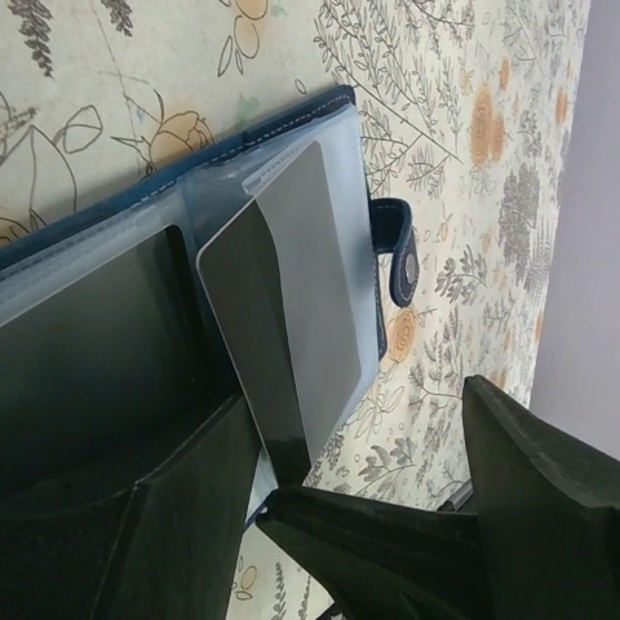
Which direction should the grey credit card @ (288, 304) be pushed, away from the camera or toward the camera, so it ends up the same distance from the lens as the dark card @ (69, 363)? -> toward the camera
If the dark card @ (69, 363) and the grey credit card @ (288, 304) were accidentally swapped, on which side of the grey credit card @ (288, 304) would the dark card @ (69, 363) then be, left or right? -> right
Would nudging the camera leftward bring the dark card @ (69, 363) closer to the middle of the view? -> yes
